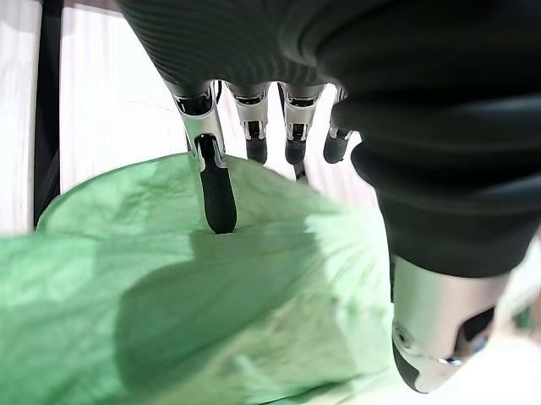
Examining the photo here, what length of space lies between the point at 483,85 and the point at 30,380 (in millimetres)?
165

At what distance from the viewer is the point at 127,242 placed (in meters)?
0.132

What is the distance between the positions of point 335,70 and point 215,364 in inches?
5.22

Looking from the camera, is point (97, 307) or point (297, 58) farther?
point (97, 307)

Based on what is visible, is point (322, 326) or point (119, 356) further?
point (322, 326)

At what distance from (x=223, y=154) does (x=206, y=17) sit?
0.071 m

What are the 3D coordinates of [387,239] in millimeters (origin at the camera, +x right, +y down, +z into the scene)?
(31, 6, 74)

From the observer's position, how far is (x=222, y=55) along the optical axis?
6.6 cm

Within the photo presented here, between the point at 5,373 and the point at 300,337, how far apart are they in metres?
0.129

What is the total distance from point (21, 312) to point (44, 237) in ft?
0.103

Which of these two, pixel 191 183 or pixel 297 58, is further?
pixel 191 183

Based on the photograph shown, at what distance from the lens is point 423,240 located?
6.3cm

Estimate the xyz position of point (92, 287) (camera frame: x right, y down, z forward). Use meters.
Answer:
(-0.083, 0.032, 0.121)

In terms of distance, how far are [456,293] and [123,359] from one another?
0.131 metres

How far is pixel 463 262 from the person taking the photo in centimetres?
6.1

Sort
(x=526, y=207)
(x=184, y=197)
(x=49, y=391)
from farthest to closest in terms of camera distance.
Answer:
(x=184, y=197) > (x=49, y=391) > (x=526, y=207)

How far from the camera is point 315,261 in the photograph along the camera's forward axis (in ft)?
0.552

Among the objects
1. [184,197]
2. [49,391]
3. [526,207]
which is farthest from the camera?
[184,197]

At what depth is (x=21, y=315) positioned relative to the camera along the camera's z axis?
0.107 meters

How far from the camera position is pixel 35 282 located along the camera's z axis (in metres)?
0.112

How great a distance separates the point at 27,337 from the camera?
0.106 metres

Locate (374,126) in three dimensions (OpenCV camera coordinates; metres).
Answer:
(0.020, -0.018, 0.053)

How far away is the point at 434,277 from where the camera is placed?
6.7 centimetres
